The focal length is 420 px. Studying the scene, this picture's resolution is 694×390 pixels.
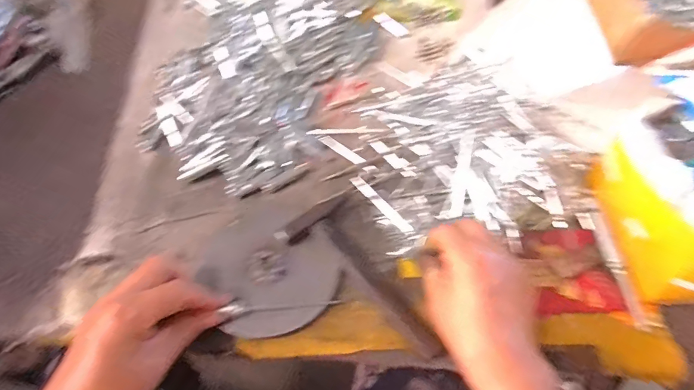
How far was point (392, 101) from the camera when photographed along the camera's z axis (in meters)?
0.509

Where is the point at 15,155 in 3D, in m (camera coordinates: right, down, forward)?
(-0.366, -0.043, 0.483)

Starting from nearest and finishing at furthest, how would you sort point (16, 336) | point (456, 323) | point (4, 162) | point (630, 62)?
point (456, 323) → point (16, 336) → point (630, 62) → point (4, 162)

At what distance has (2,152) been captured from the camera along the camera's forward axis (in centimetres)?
48.4

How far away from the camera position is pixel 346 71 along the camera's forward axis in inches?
21.40

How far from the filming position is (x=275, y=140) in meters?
0.478

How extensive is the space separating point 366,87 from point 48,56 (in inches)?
15.78

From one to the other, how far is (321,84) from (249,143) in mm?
128

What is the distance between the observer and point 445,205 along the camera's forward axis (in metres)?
0.432

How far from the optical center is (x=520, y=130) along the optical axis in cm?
43.6

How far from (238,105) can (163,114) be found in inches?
3.39

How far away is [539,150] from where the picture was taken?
0.434 m

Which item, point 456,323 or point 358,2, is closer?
point 456,323

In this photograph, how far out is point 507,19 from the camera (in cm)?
59.0

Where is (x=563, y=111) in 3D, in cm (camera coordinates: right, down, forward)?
(26.9, -10.4, 51.2)

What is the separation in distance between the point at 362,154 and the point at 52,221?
0.321 metres

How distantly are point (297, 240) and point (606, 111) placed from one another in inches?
15.39

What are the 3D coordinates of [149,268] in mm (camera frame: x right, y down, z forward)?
(-153, 58, 334)

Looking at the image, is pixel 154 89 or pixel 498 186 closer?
pixel 498 186

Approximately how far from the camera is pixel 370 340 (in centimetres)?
36.2

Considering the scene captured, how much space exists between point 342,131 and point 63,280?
1.016ft

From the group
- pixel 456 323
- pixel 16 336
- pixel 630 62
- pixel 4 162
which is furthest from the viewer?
pixel 4 162

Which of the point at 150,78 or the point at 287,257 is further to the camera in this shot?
the point at 150,78
